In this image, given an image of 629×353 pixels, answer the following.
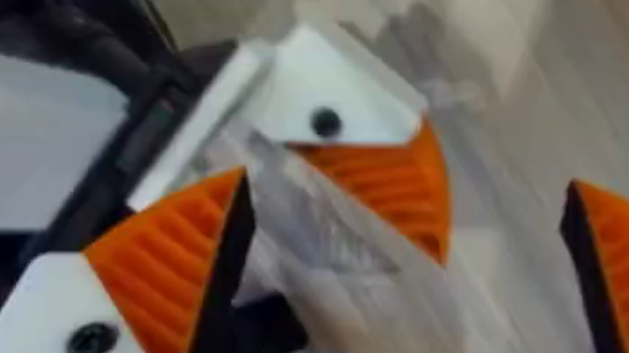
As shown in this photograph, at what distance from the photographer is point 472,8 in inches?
14.33

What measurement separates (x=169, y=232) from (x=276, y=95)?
81 mm

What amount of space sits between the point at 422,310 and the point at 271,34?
0.667 feet

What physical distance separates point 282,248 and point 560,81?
0.212 metres

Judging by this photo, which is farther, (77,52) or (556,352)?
(556,352)

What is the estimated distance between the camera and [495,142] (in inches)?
15.06

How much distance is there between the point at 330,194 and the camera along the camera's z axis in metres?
0.428

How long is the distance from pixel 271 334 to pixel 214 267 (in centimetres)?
30.6

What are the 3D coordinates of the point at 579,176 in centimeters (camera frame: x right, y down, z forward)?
(15.6, 0.0, 37.1)

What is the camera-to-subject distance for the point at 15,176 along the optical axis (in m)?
0.214

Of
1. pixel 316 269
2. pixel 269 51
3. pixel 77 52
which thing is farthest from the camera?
pixel 316 269

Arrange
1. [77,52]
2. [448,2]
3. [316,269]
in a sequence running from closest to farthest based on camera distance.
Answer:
[77,52] < [448,2] < [316,269]

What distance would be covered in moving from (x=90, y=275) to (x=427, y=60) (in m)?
0.279

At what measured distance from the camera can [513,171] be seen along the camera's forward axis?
1.258 feet

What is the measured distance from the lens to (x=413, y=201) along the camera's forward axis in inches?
9.55

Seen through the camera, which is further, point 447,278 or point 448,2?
point 447,278

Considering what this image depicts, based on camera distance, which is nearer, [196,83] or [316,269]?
[196,83]

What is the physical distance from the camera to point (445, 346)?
43.4 centimetres

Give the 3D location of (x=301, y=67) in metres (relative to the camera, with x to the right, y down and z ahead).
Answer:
(-0.004, -0.036, 0.219)

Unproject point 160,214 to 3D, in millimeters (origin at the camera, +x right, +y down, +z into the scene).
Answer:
(-37, 9, 166)

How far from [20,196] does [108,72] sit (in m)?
0.051

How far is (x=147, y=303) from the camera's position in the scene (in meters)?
0.137

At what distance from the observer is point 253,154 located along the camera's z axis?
0.438 m
